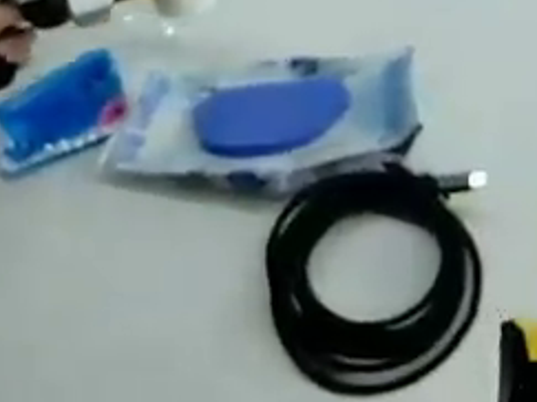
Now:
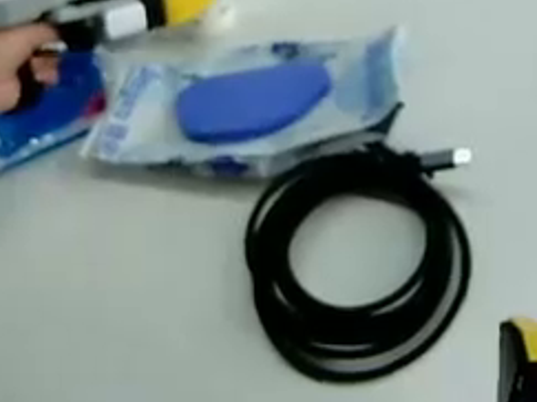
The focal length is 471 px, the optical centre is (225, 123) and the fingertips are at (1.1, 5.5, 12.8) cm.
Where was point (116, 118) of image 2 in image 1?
[134, 127]
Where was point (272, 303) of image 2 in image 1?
[289, 315]
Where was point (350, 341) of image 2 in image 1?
[364, 355]
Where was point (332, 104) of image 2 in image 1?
[350, 123]
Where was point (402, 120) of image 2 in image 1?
[420, 142]
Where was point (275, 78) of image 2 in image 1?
[293, 94]
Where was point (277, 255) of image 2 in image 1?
[295, 269]
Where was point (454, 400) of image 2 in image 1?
out of view
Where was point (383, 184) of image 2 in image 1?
[400, 204]
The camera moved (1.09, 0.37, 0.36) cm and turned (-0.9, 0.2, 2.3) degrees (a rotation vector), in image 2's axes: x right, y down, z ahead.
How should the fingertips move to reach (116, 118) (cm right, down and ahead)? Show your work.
In image 1: (134, 127)
Lens distortion: too large to triangulate
Estimated depth ≈ 33.2 cm
Right of the camera ≈ -7.9 cm
Down from the camera ≈ -0.4 cm
Offset = (right, down, depth) − fingertips = (-7.9, -0.4, 33.2) − (1.1, 5.5, 12.8) = (-9.0, -5.9, 20.4) cm
Between the fingers? no
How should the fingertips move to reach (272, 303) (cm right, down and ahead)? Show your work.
In image 1: (289, 315)
Lens distortion: too large to triangulate
Estimated depth ≈ 19.7 cm
Right of the camera ≈ 2.1 cm
Down from the camera ≈ 8.0 cm
Offset = (right, down, depth) − fingertips = (2.1, 8.0, 19.7) − (1.1, 5.5, 12.8) = (1.0, 2.5, 6.9) cm
Between the fingers? no
